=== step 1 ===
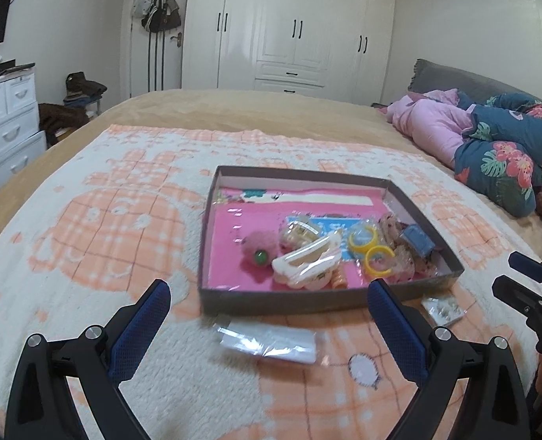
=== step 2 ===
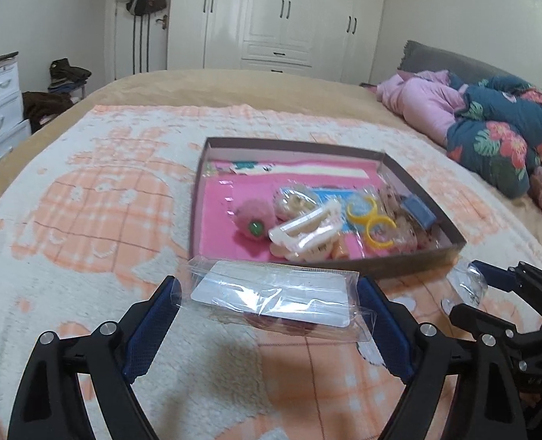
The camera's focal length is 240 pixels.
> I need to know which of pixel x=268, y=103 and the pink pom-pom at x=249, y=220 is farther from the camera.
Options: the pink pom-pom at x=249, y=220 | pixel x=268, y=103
pixel x=268, y=103
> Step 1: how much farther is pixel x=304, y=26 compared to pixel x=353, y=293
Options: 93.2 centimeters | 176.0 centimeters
176.0 centimeters
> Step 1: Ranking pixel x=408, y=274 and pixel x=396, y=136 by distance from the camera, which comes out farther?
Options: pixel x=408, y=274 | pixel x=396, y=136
pixel x=396, y=136
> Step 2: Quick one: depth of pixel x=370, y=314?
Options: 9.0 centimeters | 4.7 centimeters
9.0 centimeters
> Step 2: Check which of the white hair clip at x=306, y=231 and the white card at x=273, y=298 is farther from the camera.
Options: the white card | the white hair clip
the white hair clip
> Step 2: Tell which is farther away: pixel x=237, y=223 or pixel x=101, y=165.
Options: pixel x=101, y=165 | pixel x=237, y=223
pixel x=101, y=165
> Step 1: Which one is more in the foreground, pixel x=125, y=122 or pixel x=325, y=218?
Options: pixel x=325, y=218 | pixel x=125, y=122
pixel x=325, y=218
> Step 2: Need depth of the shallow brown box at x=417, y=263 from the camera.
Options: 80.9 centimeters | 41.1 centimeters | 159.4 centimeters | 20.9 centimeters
20.9 centimeters
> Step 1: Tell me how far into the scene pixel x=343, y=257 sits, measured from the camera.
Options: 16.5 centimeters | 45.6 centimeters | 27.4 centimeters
27.4 centimeters
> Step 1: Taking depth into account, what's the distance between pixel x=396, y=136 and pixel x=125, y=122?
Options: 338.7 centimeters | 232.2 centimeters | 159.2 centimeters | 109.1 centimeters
109.1 centimeters
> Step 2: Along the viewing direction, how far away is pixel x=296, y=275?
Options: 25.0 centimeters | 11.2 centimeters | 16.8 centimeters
11.2 centimeters
